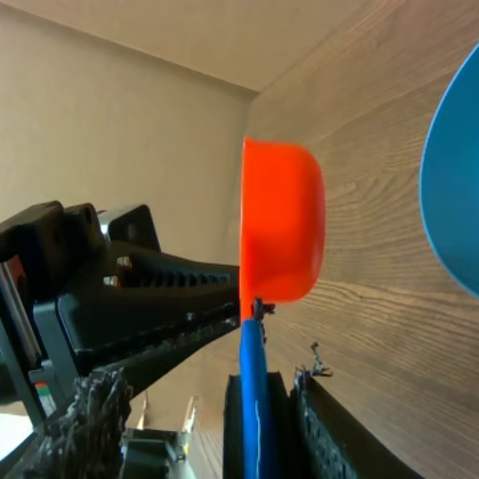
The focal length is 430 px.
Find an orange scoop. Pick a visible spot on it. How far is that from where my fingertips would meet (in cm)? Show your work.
Where the fingertips would meet: pixel (209, 396), depth ≈ 9.5 cm
Orange scoop: pixel (284, 208), depth ≈ 14.5 cm
Forward = object depth − fingertip depth = 14.5 − 9.5 = 5.0 cm
Right of the fingertips ≈ 2.5 cm
Down from the fingertips ≈ -4.5 cm
Distance = √(forward² + right² + down²) = √(5.0² + 2.5² + (-4.5)²) = 7.2 cm
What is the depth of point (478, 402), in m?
0.316
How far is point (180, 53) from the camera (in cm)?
81.9
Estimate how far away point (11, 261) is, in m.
0.149
